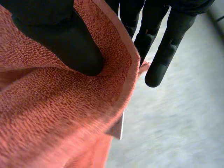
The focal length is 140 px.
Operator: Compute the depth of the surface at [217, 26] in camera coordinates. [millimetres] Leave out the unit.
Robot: 1141
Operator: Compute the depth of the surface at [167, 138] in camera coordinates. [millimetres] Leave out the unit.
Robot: 650
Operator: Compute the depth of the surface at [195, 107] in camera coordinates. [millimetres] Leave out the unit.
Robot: 776
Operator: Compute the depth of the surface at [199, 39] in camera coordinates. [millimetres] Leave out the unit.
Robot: 989
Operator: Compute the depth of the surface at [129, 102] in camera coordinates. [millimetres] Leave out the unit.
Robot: 638
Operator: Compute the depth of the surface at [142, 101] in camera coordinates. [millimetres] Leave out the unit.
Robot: 665
